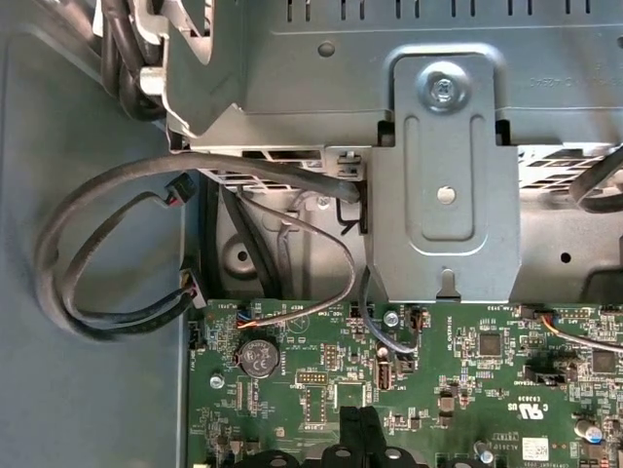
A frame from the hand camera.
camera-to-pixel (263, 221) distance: 9.1 in
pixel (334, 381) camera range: 8.1 in
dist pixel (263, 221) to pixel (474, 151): 5.3 in
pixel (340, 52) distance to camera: 5.2 in
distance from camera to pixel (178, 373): 8.0 in
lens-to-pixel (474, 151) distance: 5.0 in
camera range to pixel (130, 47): 4.6 in
